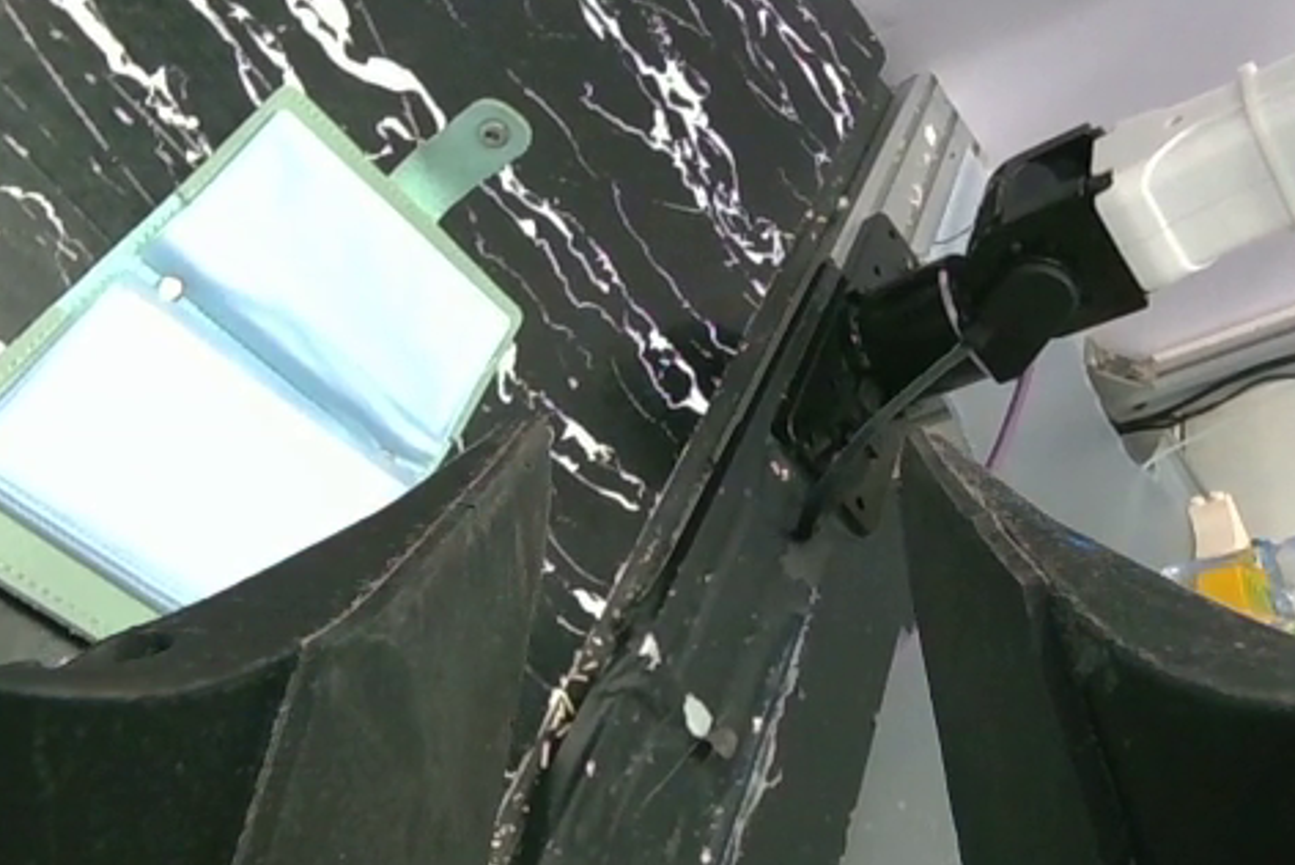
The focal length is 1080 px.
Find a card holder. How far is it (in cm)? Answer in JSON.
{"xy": [275, 358], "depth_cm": 28.7}
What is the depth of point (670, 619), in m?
0.38
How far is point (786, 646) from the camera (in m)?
0.42
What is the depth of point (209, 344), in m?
0.27
